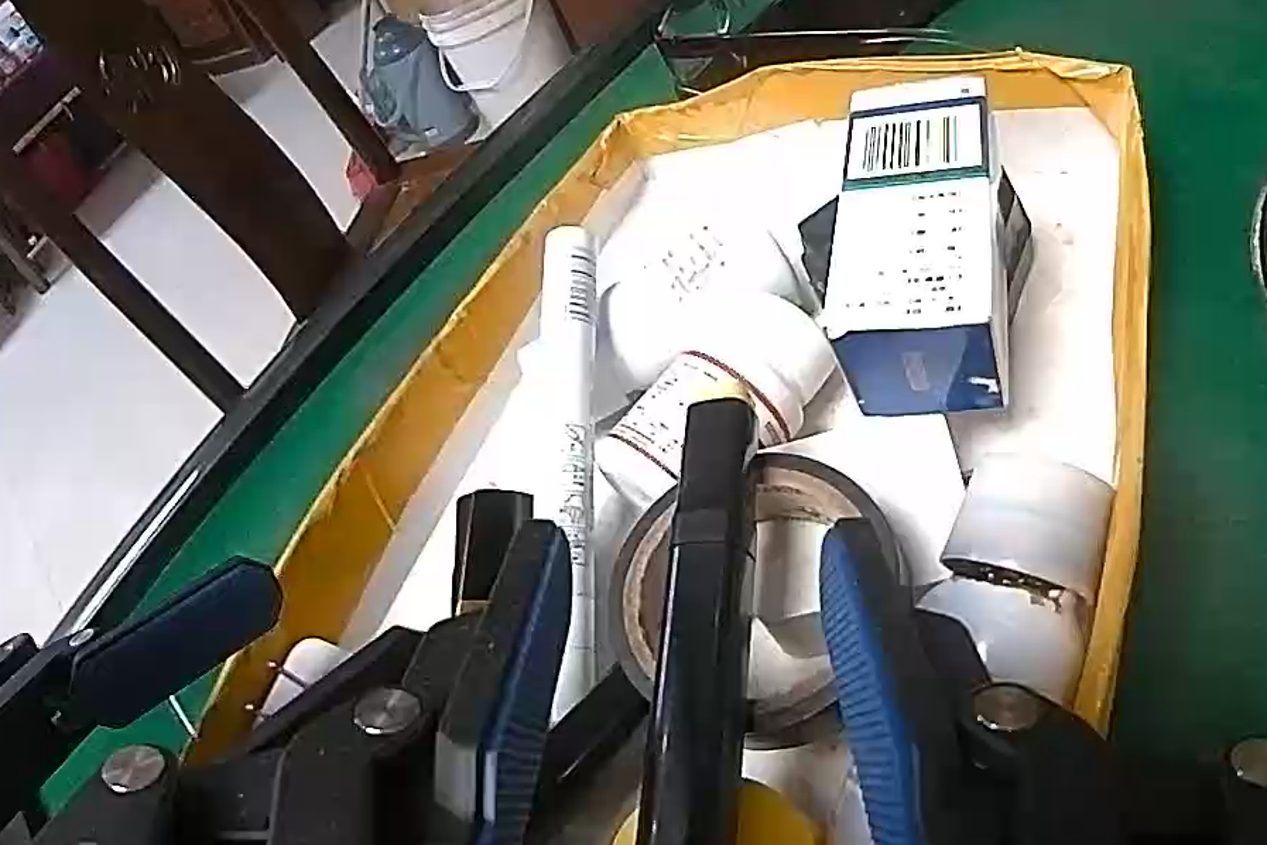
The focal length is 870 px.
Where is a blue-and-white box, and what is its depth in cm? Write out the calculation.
Pixel: (921, 242)
Edge pixels: (830, 236), (1009, 256)
Size in the image = √((1009 - 830)² + (256 - 236)²) = 180 px
True size ≈ 3.9 cm
Depth = focal length × true size / size in the image = 870 × 3.9 / 180 = 18.9 cm
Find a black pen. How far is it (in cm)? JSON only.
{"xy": [688, 694], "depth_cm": 13.4}
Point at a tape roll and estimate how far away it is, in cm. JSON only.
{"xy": [801, 482], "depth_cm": 16.9}
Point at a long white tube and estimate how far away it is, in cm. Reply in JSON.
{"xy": [575, 341], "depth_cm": 21.8}
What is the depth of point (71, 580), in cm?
146.6
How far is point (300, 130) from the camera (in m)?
2.588
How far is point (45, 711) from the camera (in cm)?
12.3
